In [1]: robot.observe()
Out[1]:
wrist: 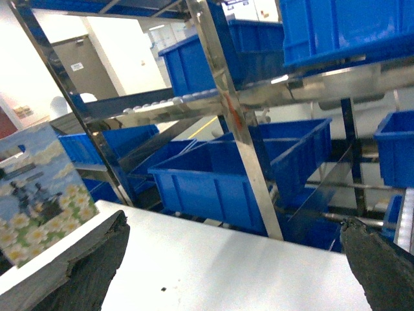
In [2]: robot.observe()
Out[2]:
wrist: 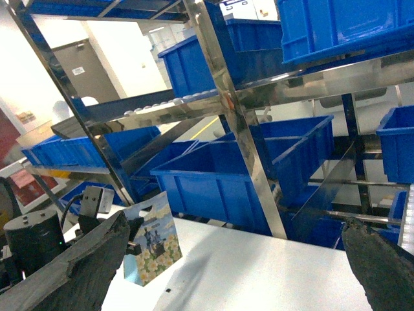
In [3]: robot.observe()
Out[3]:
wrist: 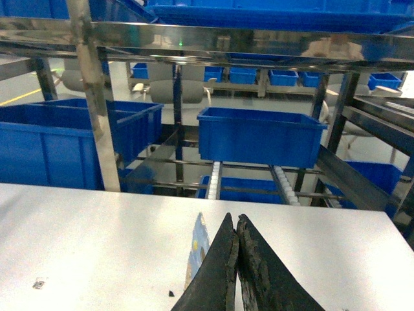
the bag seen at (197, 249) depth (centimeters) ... 31.0
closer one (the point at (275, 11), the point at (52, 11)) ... point at (275, 11)
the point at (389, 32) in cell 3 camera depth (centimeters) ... 44.4
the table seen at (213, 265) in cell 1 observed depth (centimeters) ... 59.1
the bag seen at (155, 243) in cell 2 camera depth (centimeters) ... 50.7
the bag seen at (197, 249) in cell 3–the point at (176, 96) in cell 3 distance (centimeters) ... 92.8
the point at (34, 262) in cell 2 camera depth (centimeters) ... 32.8
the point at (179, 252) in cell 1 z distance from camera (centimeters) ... 67.7
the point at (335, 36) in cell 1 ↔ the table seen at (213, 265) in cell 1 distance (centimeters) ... 50.3
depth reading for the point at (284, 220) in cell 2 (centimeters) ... 56.3
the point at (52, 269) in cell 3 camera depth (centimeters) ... 42.3
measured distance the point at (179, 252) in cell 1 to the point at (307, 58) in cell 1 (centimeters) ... 54.6
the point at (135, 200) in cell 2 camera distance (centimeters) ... 101.5
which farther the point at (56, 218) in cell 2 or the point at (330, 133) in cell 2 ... point at (330, 133) in cell 2
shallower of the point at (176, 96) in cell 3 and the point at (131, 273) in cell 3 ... point at (131, 273) in cell 3
